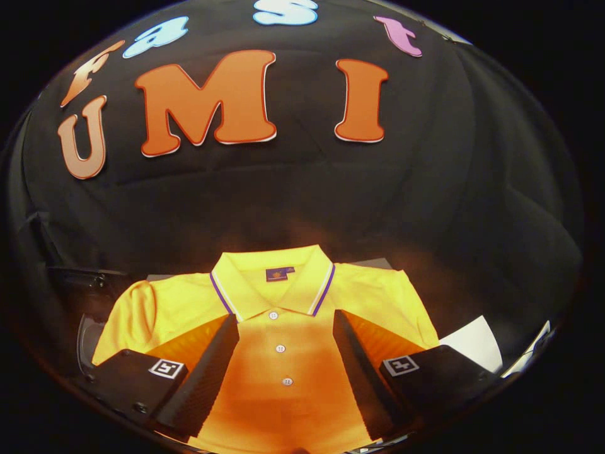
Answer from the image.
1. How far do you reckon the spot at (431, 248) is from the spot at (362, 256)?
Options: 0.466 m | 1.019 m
0.466 m
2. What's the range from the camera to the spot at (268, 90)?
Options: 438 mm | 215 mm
438 mm
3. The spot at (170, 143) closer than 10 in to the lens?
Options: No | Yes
No
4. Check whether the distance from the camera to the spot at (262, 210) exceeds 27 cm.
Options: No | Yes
Yes
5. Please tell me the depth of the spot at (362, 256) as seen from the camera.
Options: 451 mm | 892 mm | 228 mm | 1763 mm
892 mm
